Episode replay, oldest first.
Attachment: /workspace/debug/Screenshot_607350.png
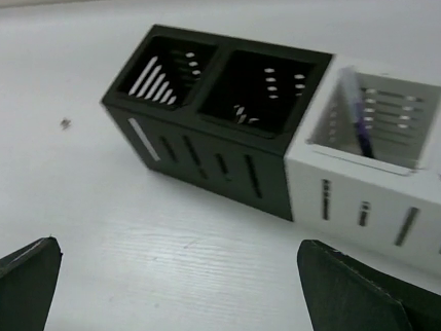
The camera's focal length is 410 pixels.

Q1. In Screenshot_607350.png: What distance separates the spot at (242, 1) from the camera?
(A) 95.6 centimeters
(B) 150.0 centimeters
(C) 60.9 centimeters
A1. (C)

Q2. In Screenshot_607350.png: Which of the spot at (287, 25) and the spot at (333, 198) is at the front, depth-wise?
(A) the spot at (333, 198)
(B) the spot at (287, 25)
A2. (A)

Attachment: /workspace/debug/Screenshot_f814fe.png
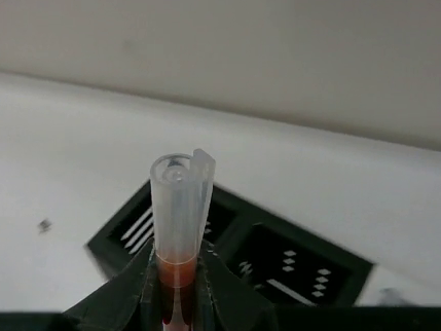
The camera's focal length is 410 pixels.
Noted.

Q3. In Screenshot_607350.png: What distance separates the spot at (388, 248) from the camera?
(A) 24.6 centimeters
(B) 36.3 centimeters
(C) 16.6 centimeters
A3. (B)

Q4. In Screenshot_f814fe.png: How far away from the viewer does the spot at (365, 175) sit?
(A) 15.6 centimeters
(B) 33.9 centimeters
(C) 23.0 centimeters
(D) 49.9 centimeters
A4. (D)

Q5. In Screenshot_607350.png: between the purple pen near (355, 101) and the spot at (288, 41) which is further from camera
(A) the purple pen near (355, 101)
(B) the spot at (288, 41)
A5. (B)

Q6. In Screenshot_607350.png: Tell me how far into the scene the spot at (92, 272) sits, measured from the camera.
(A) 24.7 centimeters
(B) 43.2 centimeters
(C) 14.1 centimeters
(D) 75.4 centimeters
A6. (B)

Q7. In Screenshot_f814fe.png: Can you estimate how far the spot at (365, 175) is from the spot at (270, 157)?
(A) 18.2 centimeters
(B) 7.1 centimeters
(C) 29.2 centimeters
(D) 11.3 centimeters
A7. (D)

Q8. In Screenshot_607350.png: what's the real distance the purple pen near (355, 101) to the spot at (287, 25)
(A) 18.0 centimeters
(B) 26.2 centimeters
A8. (B)

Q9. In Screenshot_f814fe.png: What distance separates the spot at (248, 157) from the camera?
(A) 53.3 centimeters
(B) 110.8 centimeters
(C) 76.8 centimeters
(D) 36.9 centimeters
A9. (A)

